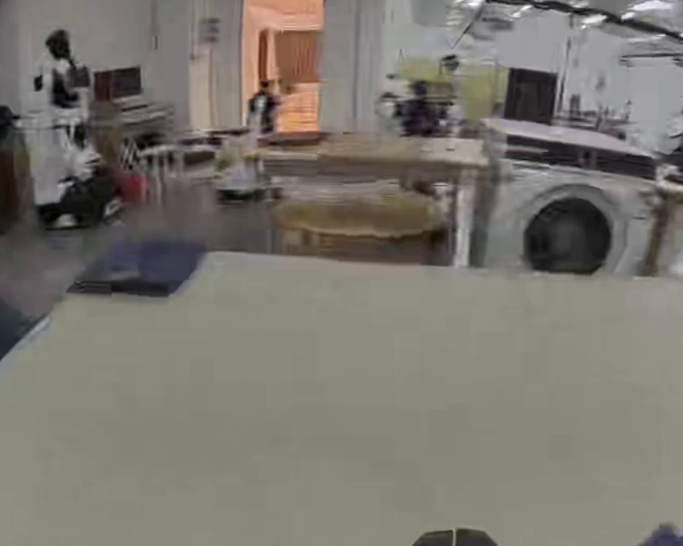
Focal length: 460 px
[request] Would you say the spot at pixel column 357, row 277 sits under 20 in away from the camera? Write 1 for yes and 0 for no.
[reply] 0
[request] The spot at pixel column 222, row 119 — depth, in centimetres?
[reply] approx. 630.1 cm
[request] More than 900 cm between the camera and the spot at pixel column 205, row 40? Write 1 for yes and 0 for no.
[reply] 0
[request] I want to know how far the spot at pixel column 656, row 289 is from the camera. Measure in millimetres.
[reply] approx. 965 mm
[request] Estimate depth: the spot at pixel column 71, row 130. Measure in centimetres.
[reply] approx. 321.9 cm
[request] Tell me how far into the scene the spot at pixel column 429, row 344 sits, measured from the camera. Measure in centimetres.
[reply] approx. 77.0 cm
